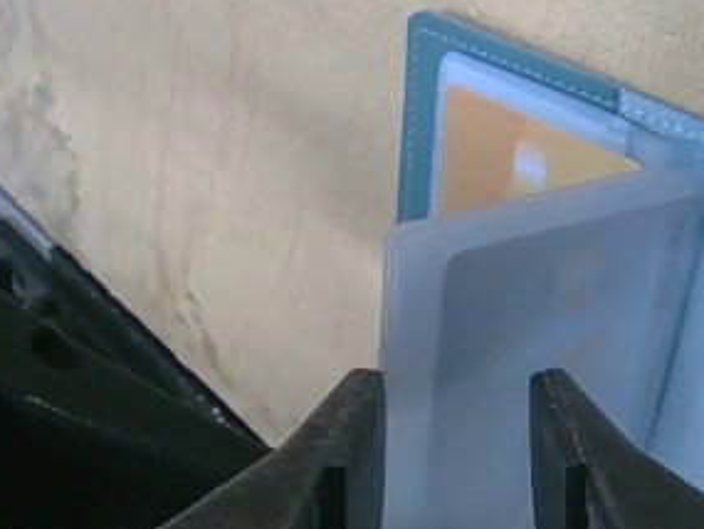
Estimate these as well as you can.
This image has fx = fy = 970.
Am I right that the surface at (470, 77) is closer to the camera than the surface at (576, 334), or not?
Answer:
nope
Tell me the distance from the camera to the surface at (193, 191). Answer in a sentence.
Answer:
The camera is 348 mm from the surface at (193, 191).
Who's farther from the camera here, the surface at (482, 92) or the surface at (60, 409)? Answer in a sentence.
Answer:
The farther one is the surface at (482, 92).
depth from camera for the surface at (621, 16)
Tell me briefly.
Answer:
Roughly 177 mm from the viewpoint.
